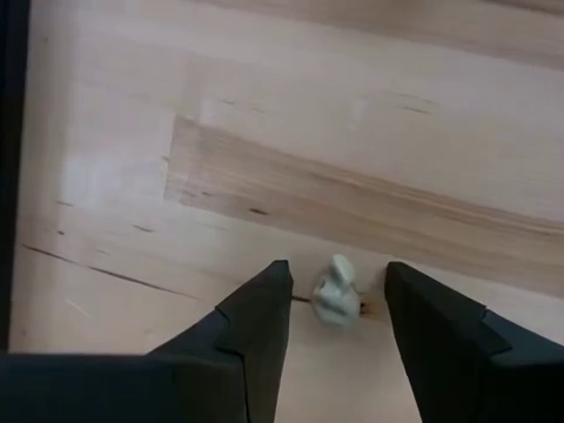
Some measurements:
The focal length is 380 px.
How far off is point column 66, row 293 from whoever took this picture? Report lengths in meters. 0.124 meters
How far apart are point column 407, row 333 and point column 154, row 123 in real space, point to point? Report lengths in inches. 3.4 inches
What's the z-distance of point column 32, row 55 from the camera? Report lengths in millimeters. 112 millimeters
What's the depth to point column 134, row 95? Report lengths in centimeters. 10.7 centimeters
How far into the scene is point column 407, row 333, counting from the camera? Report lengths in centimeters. 8.8 centimeters
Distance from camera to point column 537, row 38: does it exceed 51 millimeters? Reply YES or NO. YES
